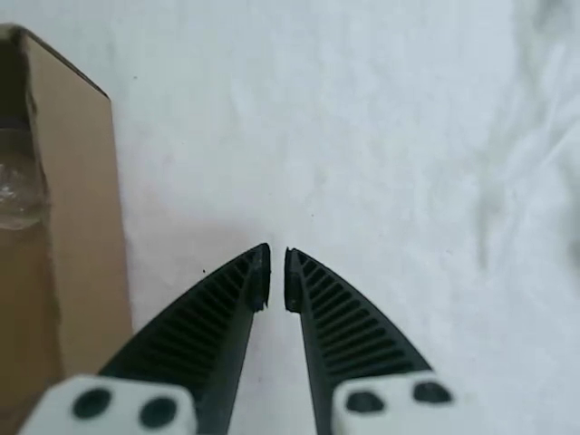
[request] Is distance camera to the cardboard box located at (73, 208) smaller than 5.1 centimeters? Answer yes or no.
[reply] No
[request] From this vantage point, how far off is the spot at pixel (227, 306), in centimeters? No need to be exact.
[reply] 11 centimeters
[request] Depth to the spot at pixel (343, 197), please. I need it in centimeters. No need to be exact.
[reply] 16 centimeters
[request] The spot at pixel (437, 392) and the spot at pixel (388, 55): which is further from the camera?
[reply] The spot at pixel (388, 55)
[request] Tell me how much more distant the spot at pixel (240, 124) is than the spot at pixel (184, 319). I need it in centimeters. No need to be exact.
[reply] 6 centimeters
